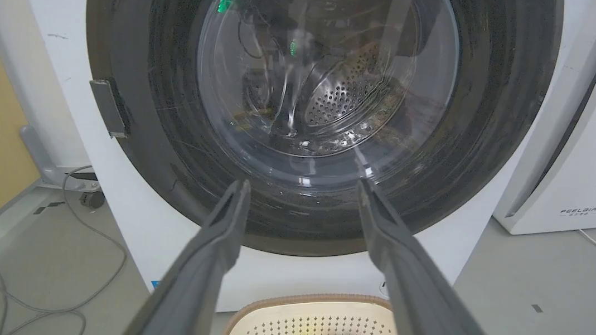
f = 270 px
the door located at (512, 117) depth estimate: 0.31 metres
point-to-point distance the spot at pixel (287, 82)–the spot at pixel (487, 243): 0.74 metres
the spot at pixel (30, 52) depth (from camera): 0.73 metres
distance from camera to the spot at pixel (581, 290): 0.59 metres
the spot at pixel (100, 24) z distance from camera: 0.25 metres
